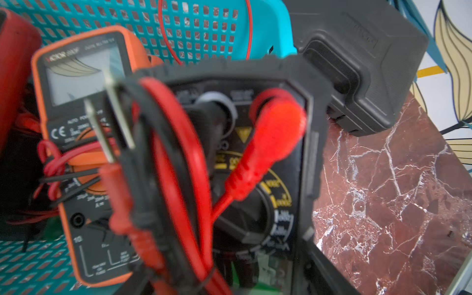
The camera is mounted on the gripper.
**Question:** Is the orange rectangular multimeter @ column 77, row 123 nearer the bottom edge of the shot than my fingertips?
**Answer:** No.

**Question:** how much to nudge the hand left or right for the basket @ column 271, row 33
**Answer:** It's 3.9 cm to the right.

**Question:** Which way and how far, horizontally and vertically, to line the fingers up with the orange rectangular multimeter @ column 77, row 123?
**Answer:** The move is 11.3 cm to the left and 4.9 cm up.

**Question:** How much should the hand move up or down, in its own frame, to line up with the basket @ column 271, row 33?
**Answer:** I'd say 11.0 cm up.

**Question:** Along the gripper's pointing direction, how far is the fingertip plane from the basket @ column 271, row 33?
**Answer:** Roughly 15.3 cm ahead of the tips.

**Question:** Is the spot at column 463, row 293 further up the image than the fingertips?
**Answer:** No.

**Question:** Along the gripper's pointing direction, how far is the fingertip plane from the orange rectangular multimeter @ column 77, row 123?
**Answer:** 5.0 cm or so.

